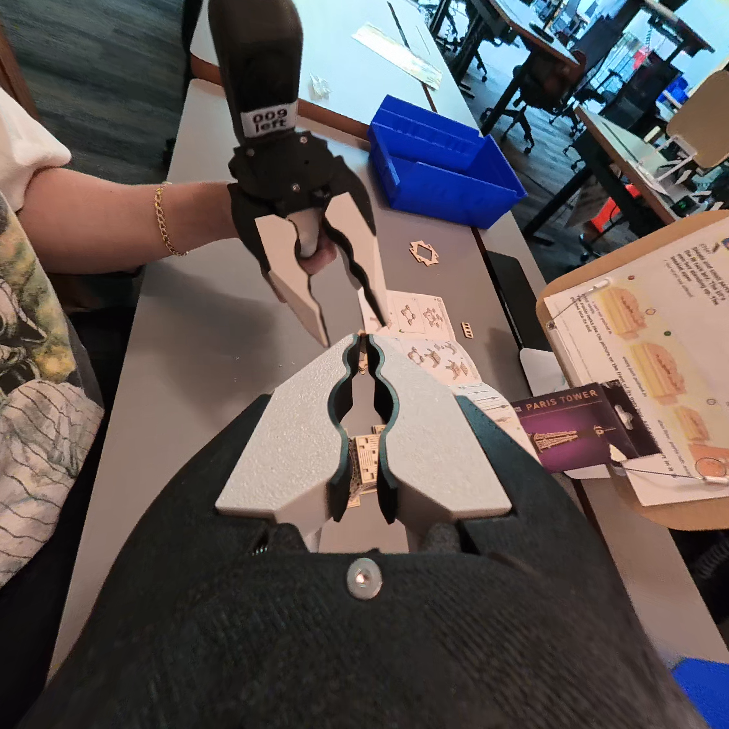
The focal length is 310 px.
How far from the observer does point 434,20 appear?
345.6 centimetres

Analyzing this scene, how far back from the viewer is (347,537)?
313 millimetres

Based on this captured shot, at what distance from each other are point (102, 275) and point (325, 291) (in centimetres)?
27.7

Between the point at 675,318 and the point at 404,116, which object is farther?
the point at 404,116

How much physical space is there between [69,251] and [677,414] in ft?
2.168

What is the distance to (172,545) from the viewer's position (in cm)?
5.7

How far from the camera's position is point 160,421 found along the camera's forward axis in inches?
11.64

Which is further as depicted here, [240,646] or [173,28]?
[173,28]

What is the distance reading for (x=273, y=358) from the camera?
37.0cm

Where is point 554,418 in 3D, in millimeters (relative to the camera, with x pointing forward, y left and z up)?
(382, -235, -66)

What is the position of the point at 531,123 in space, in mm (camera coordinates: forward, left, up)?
(3858, -2087, 3026)

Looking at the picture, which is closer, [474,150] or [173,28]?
[474,150]

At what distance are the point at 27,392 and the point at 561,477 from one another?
2.000 ft

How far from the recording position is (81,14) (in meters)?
1.660

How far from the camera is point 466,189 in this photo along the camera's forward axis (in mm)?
593

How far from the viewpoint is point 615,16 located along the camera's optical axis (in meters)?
3.593

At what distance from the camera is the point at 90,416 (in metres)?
0.277

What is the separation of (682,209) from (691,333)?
161.2 cm

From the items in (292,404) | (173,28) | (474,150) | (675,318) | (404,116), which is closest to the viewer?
(292,404)

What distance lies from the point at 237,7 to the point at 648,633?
27.82 inches

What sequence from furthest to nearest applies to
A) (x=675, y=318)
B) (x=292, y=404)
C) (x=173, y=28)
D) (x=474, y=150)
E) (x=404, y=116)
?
(x=173, y=28)
(x=474, y=150)
(x=404, y=116)
(x=675, y=318)
(x=292, y=404)

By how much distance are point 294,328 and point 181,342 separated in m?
0.129

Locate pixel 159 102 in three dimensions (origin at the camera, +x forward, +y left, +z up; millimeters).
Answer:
(1587, 1064, 1357)
